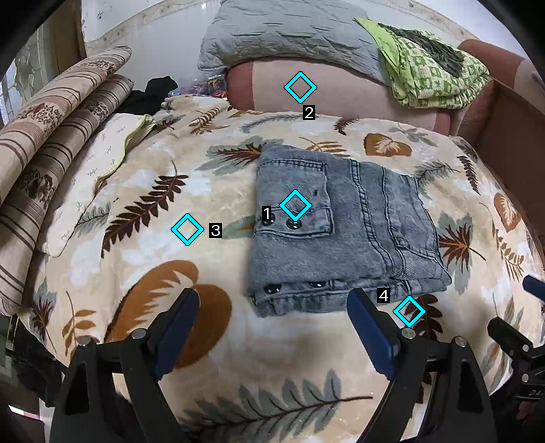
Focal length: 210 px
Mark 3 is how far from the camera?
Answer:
Around 25.1 centimetres
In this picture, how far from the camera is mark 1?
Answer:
Around 21.0 centimetres
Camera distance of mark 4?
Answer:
Around 17.5 centimetres
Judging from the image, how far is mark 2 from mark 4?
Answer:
Around 62.5 centimetres
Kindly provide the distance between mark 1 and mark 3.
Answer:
Around 13.9 centimetres
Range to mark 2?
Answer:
Around 51.4 centimetres
